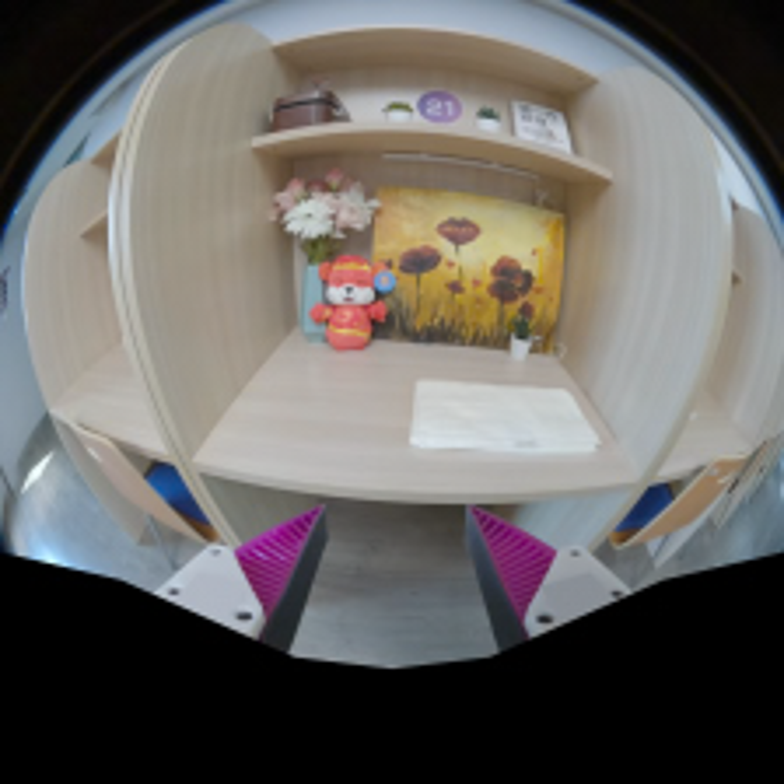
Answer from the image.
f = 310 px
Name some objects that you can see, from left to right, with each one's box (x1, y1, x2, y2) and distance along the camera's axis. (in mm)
1. pink and white flowers: [270, 168, 382, 262], 568 mm
2. blue vase: [301, 262, 326, 343], 674 mm
3. red plush toy: [308, 256, 388, 350], 679 mm
4. yellow poppy painting: [374, 186, 564, 350], 685 mm
5. white cloth: [410, 382, 602, 455], 511 mm
6. small potted plant: [511, 301, 532, 360], 695 mm

